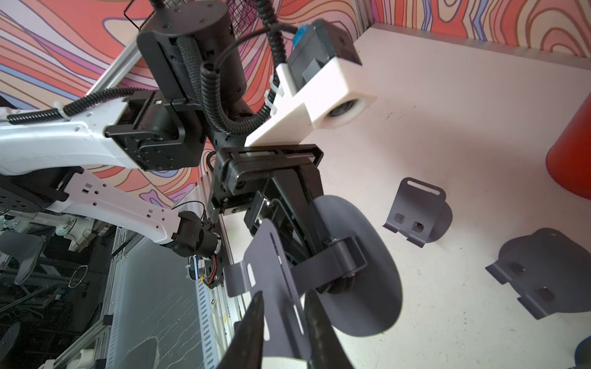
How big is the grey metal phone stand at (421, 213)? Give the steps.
True span ≈ 8.5 cm
Endpoints: (410, 241), (433, 185)
Span in pixels = √((433 - 410)² + (241 - 185)²) = 61 px
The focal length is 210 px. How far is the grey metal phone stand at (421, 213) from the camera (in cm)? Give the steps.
Distance = focal length × true span / span in pixels = 210 × 8.5 / 61 = 29.3 cm
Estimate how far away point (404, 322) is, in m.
0.31
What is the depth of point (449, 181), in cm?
35.7
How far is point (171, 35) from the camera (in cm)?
14.7
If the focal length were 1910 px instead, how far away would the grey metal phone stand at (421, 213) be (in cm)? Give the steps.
Distance = focal length × true span / span in pixels = 1910 × 8.5 / 61 = 266.1 cm
